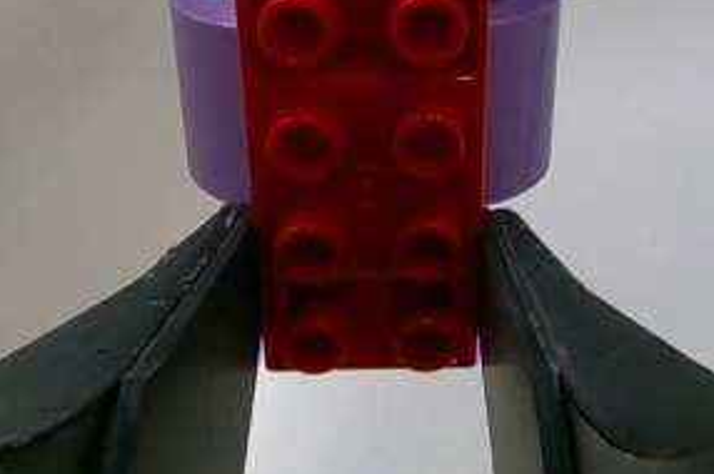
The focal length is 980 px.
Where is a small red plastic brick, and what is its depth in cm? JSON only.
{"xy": [360, 43], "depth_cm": 12.4}
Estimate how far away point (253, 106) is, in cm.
12.7
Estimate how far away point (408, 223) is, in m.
0.133
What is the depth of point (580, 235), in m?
0.672
